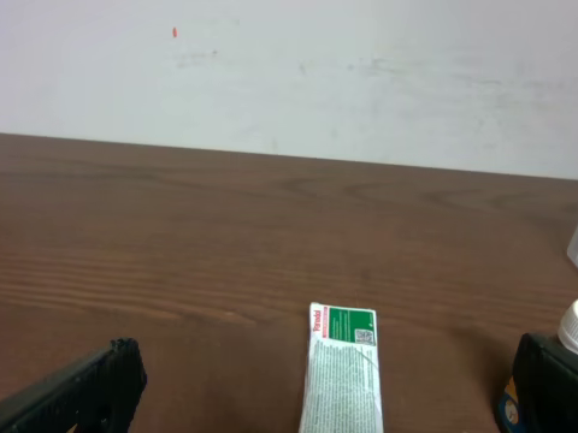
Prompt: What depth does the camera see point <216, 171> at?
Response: 569 millimeters, roughly.

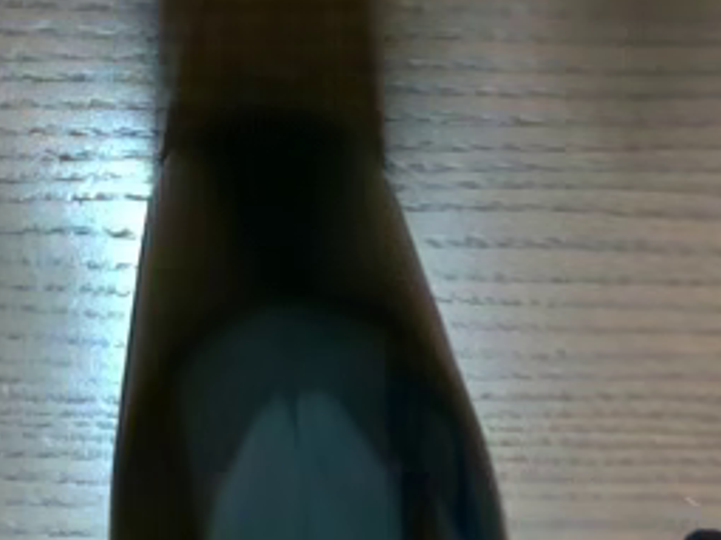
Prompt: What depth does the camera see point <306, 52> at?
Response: 120 millimeters, roughly.

